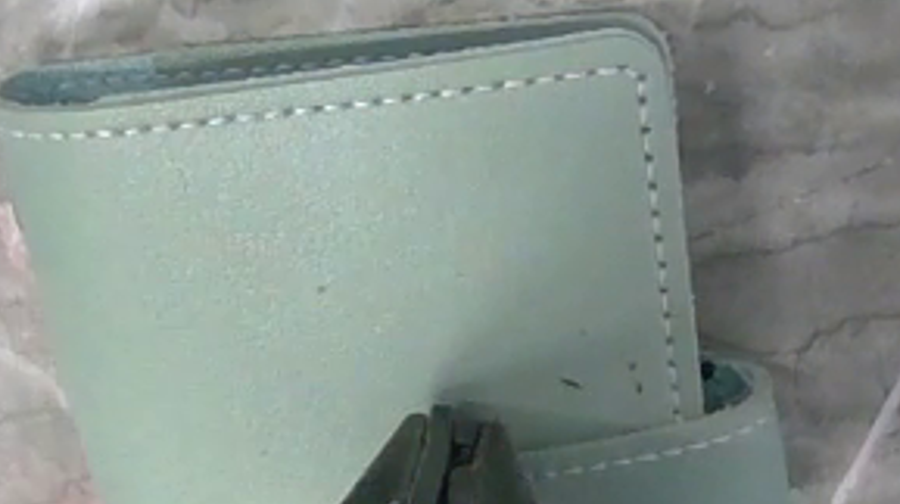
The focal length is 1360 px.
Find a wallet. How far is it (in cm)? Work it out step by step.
Position in the image: (356, 219)
Edge pixels: (69, 399), (695, 340)
Size in pixels = √((695 - 69)² + (399 - 340)²) = 629 px
Real size ≈ 7.4 cm
Distance = focal length × real size / size in pixels = 1360 × 7.4 / 629 = 16.0 cm
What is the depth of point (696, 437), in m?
0.15
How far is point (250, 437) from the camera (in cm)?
15.8
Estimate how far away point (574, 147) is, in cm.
14.4
